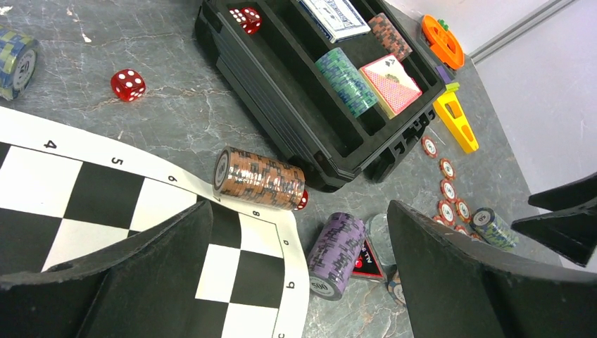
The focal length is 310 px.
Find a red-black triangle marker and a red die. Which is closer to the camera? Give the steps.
Red-black triangle marker: pixel (367, 270), depth ≈ 30.6 cm
Red die: pixel (127, 82), depth ≈ 22.3 cm
Comparison: 22.3 < 30.6
Closer: red die
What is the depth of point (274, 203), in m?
0.252
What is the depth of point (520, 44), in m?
0.797
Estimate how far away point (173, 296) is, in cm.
10.3
